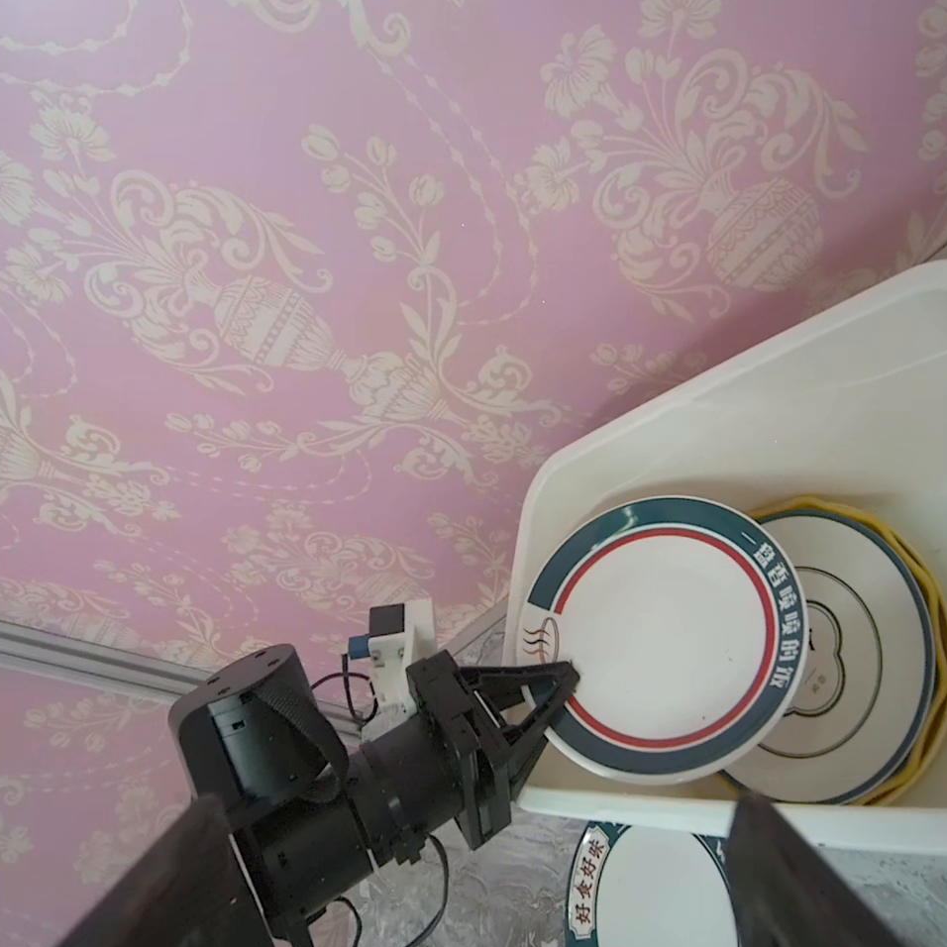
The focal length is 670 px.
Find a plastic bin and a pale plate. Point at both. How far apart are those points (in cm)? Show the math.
Plastic bin: pixel (899, 410), depth ≈ 37.8 cm
Pale plate: pixel (662, 600), depth ≈ 42.6 cm
Offset across the image ≈ 16.3 cm
Depth offset = 42.6 - 37.8 = 4.8 cm
Straight-line distance = sqrt(offset across the image^2 + depth offset^2) = sqrt(16.3^2 + 4.8^2) = 17.0 cm
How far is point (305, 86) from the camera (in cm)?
42.1
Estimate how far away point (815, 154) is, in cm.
46.4
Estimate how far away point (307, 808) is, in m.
0.35
